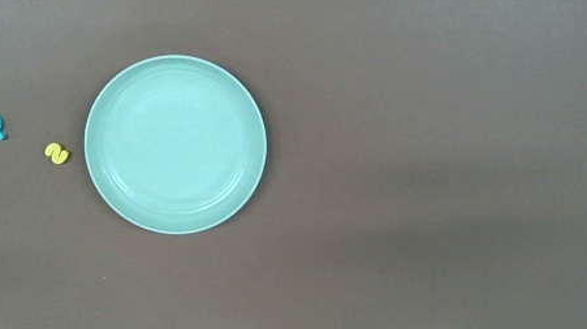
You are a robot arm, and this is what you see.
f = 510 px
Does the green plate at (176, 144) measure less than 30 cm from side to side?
Yep.
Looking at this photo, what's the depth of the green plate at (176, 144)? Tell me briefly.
In camera coordinates, the green plate at (176, 144) has a depth of 56.7 cm.
